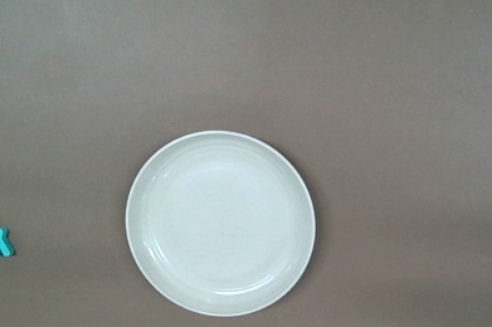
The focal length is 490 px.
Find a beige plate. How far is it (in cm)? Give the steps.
Position in the image: (220, 224)
Opposite edges: (125, 223), (316, 223)
Size in the image = 316 - 125 = 191 px
Actual size ≈ 20.1 cm
Distance from the camera = focal length × actual size / size in the image = 490 × 20.1 / 191 = 51.6 cm
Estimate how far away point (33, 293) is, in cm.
56.5
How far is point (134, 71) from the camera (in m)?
0.500
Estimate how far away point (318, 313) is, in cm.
54.6
